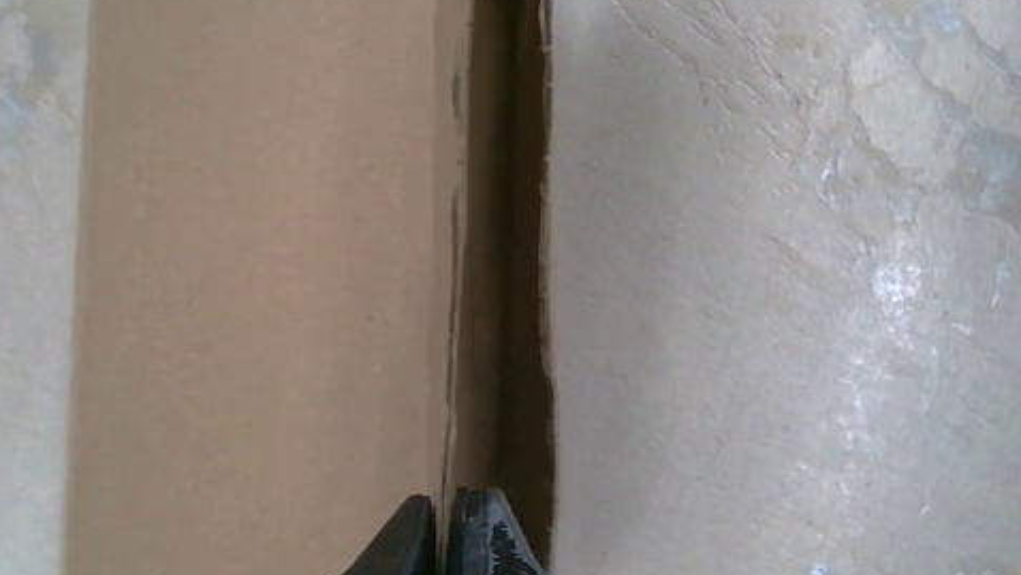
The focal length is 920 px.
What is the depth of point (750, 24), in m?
0.261
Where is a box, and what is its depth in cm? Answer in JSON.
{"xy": [312, 379], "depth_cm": 18.3}
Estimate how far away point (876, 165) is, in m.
0.257
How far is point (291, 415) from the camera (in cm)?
18.3
